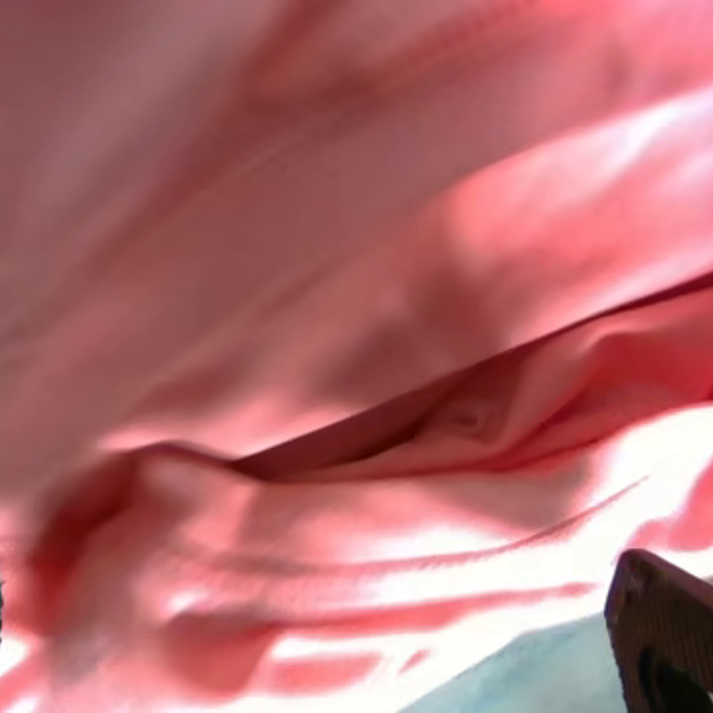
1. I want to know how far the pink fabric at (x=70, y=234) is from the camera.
Close to 10.8 cm.
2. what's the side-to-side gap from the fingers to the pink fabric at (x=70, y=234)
3.7 cm to the left or so.
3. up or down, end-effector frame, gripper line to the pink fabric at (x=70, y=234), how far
4.3 cm up relative to the gripper axis.
